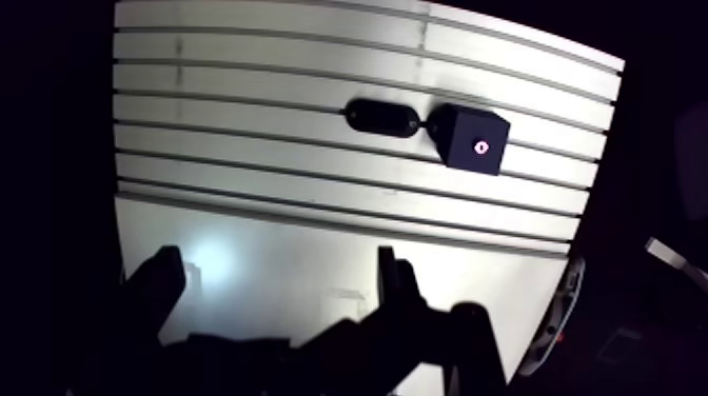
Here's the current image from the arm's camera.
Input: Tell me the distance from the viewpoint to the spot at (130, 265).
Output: The spot at (130, 265) has a depth from the camera of 665 mm.
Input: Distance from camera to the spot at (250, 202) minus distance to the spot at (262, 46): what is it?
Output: Taking the spot at (262, 46) as the reference, the spot at (250, 202) is farther away by 100 mm.
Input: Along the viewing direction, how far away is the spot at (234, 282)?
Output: The estimated depth of the spot at (234, 282) from the camera is 669 mm.
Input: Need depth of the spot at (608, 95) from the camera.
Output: The estimated depth of the spot at (608, 95) from the camera is 523 mm.
